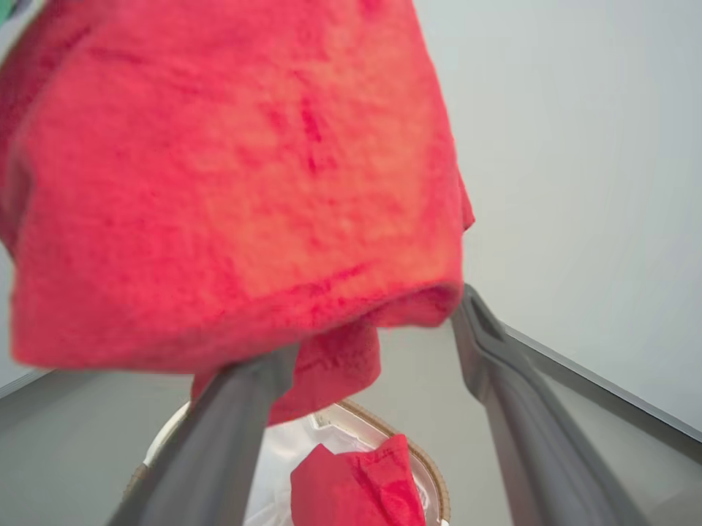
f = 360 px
Question: depth from camera for the white liner seen at (278, 467)
Answer: Around 453 millimetres.

Question: From the point at (335, 145), how far is the white liner seen at (278, 467)?
Answer: Around 481 millimetres.

Question: Is the point at (335, 145) in front of the point at (550, 25), as seen from the camera?
Answer: Yes.

Question: How far does the point at (532, 327) sit from the point at (318, 146)?
Answer: Around 671 millimetres.

